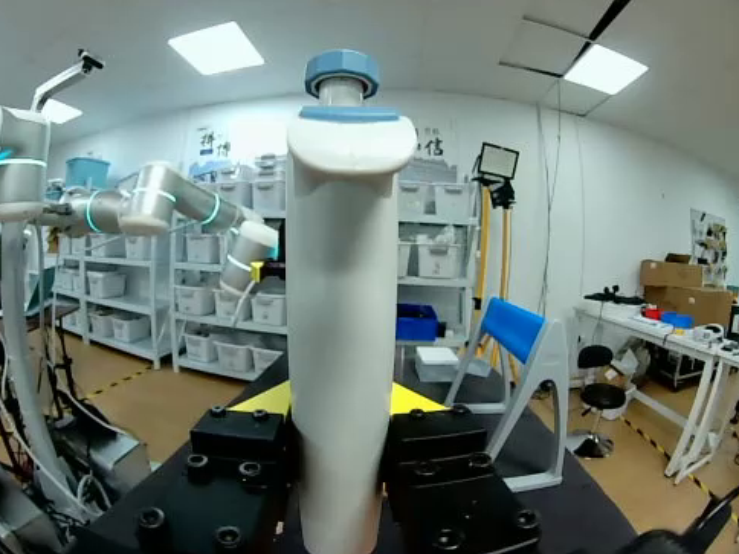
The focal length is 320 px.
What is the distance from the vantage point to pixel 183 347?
8.606ft

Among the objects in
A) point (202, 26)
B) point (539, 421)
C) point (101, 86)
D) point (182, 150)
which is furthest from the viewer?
point (182, 150)

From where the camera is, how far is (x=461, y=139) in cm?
259.3

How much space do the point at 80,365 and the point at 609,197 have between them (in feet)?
17.442

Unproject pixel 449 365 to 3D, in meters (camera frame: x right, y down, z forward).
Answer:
(0.224, 0.244, 0.850)

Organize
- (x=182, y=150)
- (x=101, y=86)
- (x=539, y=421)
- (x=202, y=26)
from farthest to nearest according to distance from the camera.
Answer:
(x=182, y=150) → (x=101, y=86) → (x=202, y=26) → (x=539, y=421)

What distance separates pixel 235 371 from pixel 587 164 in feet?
12.227

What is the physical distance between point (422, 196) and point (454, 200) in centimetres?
22.5

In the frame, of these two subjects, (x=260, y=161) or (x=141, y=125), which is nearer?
(x=260, y=161)

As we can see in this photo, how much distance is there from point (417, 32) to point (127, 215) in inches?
83.44

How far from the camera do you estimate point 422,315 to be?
8.109 ft

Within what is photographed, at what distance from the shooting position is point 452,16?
1500 mm

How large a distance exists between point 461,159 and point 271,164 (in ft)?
5.255

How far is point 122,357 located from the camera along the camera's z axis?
2367mm

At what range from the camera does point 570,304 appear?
2.621 m

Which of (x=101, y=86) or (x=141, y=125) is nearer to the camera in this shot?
(x=101, y=86)

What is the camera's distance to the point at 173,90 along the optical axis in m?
2.307

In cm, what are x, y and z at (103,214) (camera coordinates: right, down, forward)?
(-70.1, -16.1, 62.6)

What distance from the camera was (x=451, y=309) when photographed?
2.678 m

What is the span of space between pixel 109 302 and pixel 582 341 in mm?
4557

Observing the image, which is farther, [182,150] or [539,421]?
[182,150]

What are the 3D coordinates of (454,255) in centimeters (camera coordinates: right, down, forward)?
(56.3, -13.8, 208.5)

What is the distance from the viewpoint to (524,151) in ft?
8.399
